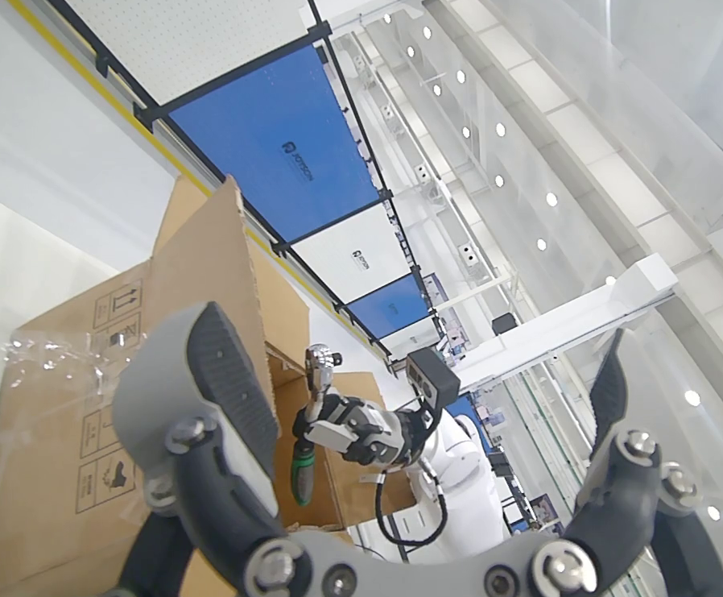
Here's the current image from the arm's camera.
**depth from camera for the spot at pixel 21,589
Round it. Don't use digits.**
twenty-six centimetres

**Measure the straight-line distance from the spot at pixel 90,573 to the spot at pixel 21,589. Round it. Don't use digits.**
five centimetres

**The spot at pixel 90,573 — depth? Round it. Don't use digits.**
twenty-seven centimetres

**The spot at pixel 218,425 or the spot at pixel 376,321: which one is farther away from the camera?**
the spot at pixel 376,321

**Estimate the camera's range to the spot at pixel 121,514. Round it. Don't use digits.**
twenty-six centimetres

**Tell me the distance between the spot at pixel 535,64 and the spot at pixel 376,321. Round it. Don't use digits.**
four hundred twenty-four centimetres

